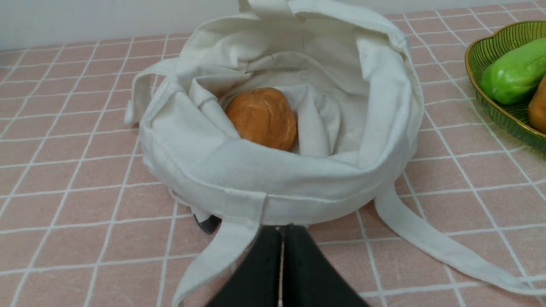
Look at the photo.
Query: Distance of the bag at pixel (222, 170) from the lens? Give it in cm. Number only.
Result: 21.7
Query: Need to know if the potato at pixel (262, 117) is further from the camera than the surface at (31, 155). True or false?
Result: False.
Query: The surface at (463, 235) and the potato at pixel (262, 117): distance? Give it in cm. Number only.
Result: 17.0
